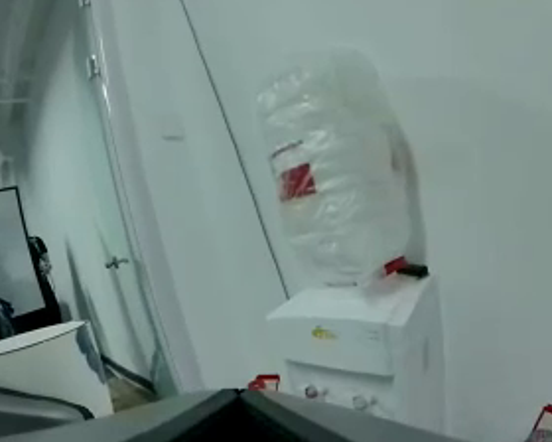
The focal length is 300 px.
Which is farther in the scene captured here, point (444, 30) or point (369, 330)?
point (444, 30)

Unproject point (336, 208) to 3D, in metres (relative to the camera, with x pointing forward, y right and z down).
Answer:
(0.523, 0.106, -0.023)

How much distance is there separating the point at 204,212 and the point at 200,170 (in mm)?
153

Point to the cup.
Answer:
(36,366)

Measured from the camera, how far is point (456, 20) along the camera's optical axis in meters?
0.524

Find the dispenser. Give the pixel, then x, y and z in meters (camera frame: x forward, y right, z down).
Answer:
(357, 346), at (0.491, 0.146, 0.217)

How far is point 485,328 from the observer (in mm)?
593

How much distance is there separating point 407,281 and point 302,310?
227 millimetres

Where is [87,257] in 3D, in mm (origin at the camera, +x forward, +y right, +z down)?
(2047, -1465, 280)

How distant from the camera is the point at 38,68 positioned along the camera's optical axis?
7.340 feet

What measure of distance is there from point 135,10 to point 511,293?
1491mm

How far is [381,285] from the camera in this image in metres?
0.591

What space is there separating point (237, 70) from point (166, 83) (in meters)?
0.330

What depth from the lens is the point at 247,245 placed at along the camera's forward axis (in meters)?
0.979

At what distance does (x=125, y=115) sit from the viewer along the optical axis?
35.65 inches

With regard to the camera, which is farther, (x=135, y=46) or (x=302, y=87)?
(x=135, y=46)

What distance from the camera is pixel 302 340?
566 millimetres

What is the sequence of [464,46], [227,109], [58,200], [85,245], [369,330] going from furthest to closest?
[58,200]
[85,245]
[227,109]
[464,46]
[369,330]

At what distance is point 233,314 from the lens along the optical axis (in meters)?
1.088
